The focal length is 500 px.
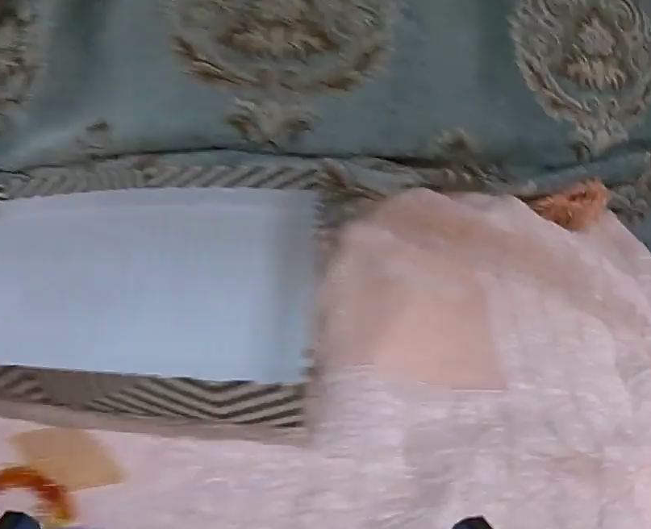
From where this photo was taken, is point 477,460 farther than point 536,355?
No

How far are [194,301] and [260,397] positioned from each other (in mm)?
114

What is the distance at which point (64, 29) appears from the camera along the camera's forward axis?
0.40m

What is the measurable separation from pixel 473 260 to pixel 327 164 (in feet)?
0.51

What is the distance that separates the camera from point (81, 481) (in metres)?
0.21

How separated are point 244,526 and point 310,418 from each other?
0.07 meters

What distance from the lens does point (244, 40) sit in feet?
1.38

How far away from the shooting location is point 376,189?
0.41 meters

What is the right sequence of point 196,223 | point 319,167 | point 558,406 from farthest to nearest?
1. point 319,167
2. point 196,223
3. point 558,406

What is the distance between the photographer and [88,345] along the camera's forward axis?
28.5 centimetres

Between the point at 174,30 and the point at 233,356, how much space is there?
12.64 inches

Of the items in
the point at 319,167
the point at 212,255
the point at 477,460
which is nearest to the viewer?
the point at 477,460

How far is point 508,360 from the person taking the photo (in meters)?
0.30

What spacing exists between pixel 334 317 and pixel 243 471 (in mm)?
122

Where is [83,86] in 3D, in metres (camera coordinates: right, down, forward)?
(-0.228, -0.190, 0.433)

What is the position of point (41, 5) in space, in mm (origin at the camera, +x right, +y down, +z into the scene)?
(-254, -274, 381)

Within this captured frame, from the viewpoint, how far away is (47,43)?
398 mm

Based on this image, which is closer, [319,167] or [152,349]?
[152,349]

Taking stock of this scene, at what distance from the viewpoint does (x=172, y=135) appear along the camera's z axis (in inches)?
17.07

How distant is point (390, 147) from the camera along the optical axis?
0.44 m

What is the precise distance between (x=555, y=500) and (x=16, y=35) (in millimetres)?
620

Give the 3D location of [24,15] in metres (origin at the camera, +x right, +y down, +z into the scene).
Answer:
(-0.303, -0.297, 0.422)

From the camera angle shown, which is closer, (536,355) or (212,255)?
(536,355)
